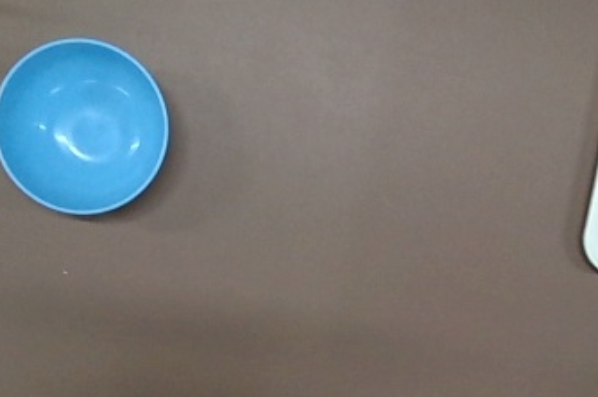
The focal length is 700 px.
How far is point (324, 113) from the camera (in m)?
0.59
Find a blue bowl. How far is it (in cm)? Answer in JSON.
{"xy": [79, 109], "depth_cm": 56.5}
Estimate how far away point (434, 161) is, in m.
0.60
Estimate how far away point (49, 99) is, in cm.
55.4
